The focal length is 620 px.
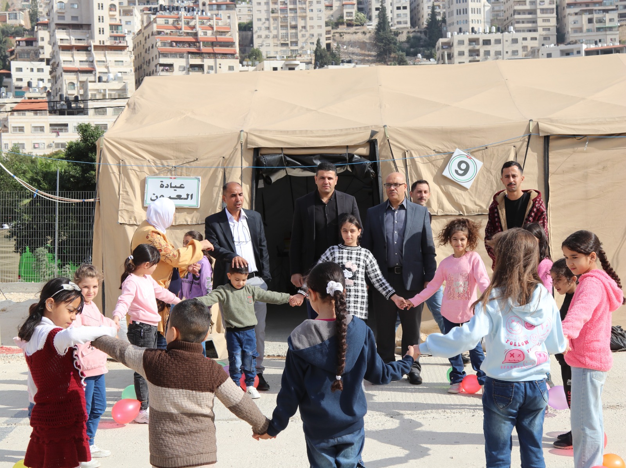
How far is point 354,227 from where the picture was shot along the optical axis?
16.1 feet

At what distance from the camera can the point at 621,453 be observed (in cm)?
364

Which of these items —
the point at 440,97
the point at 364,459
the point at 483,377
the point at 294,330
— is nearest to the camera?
the point at 294,330

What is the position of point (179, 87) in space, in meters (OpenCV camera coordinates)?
(-1.70, -1.87, 7.96)

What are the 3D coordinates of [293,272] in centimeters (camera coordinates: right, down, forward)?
(-17, 34, 544)

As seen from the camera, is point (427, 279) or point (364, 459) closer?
point (364, 459)

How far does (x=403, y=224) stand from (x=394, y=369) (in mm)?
2741

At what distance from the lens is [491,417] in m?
2.77

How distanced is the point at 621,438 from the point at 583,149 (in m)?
3.42

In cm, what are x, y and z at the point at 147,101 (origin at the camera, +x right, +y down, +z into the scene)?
(-200, -160, 755)

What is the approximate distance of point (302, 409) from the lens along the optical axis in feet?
8.54

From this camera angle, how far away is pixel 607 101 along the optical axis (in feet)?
21.9

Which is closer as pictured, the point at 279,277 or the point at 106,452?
the point at 106,452

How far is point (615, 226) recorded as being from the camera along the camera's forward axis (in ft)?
21.1

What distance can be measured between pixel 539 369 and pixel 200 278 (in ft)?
11.9

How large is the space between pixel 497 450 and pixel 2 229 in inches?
431

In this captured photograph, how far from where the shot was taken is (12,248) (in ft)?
39.9

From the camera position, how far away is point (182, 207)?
6.65m

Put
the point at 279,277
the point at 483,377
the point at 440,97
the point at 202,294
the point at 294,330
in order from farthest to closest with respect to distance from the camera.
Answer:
1. the point at 279,277
2. the point at 440,97
3. the point at 202,294
4. the point at 483,377
5. the point at 294,330

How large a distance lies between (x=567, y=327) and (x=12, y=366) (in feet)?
17.2

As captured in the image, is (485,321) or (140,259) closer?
(485,321)

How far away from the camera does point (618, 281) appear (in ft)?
11.4

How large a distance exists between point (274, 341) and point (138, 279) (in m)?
2.94
